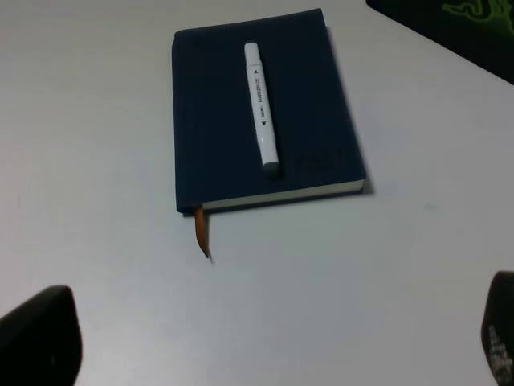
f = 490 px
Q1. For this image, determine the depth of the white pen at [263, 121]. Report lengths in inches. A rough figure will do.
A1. 16 in.

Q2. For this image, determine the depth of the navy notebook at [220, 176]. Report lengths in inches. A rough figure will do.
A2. 16 in.

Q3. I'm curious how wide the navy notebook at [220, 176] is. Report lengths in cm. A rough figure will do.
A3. 15 cm.

